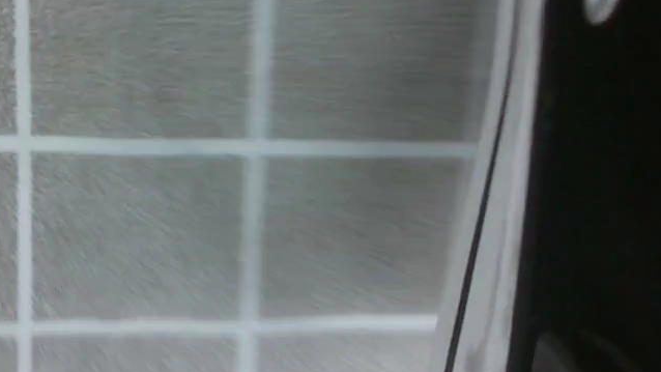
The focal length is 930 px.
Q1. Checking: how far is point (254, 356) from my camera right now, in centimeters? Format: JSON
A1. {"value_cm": 20.4}

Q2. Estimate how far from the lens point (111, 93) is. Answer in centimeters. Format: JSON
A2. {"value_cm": 18.3}

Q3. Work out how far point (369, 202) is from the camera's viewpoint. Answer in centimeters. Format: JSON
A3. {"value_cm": 20.0}

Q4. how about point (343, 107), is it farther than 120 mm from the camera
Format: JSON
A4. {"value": true}

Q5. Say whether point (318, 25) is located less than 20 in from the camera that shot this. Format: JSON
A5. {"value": true}

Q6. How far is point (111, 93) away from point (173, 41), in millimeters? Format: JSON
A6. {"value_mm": 16}

